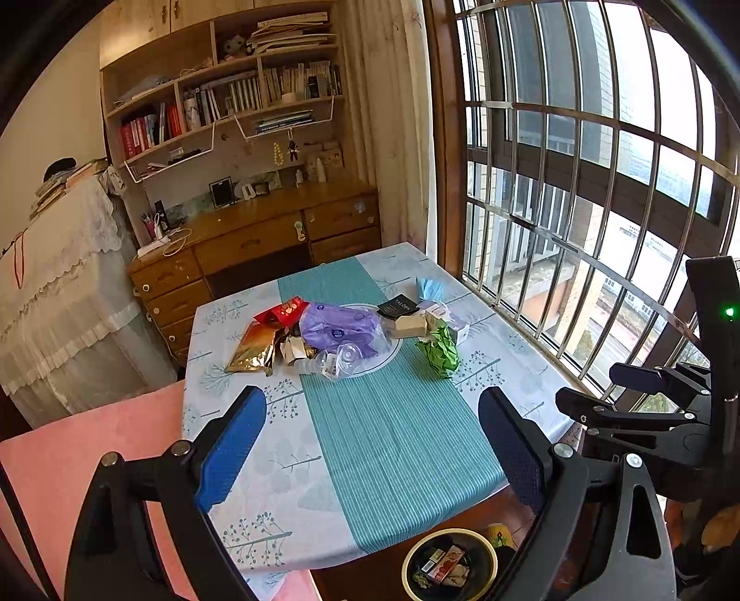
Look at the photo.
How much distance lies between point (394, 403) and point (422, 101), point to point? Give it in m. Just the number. 0.867
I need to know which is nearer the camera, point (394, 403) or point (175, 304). point (394, 403)
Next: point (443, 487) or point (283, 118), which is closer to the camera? point (443, 487)
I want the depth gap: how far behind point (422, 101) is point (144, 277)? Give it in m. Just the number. 0.223
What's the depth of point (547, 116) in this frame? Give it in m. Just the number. 0.535
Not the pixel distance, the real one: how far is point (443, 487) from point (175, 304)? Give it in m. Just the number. 1.263
